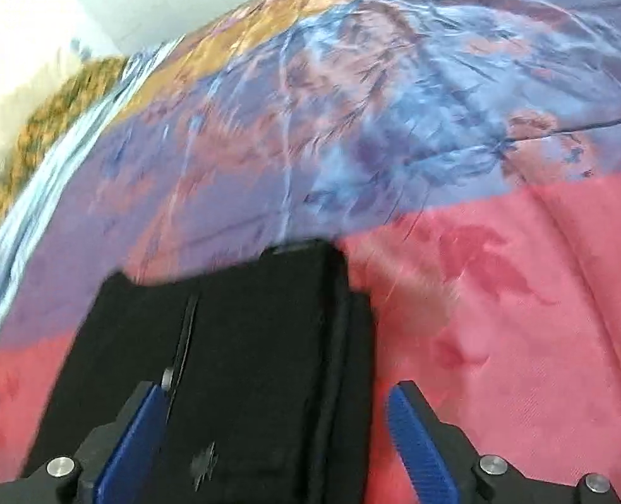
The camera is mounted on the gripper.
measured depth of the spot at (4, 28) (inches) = 47.6
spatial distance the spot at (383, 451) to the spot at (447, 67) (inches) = 15.9
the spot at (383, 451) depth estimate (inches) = 7.1
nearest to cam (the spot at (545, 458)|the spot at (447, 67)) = spot at (545, 458)
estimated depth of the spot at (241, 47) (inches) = 34.2
